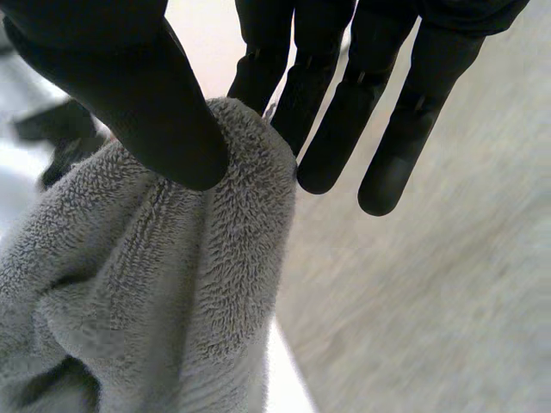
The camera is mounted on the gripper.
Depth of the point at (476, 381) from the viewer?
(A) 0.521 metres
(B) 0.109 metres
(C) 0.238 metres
A
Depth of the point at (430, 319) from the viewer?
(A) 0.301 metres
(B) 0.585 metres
B
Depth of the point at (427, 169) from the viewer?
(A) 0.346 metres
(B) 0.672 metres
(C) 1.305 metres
B
